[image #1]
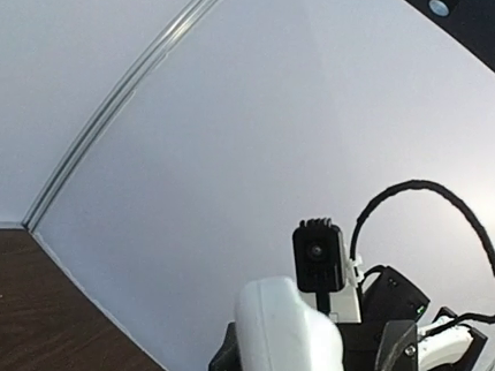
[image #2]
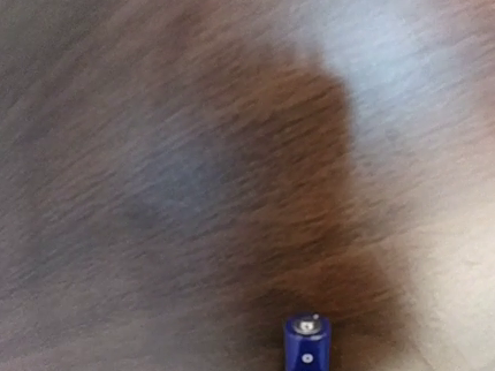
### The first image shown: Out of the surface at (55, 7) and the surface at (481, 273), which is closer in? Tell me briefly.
The surface at (55, 7).

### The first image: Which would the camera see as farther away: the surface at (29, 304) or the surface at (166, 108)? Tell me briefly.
The surface at (166, 108) is deeper.

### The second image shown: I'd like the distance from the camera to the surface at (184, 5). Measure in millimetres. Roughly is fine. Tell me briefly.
It's 81 millimeters away.

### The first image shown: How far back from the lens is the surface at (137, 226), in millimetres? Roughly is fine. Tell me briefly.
Around 811 millimeters.

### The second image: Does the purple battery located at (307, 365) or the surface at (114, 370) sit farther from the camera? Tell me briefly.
The farther one is the surface at (114, 370).

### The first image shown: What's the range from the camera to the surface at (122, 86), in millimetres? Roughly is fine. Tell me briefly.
836 millimeters, roughly.

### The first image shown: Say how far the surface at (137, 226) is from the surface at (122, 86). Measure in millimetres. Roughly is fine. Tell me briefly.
Somewhere around 312 millimeters.

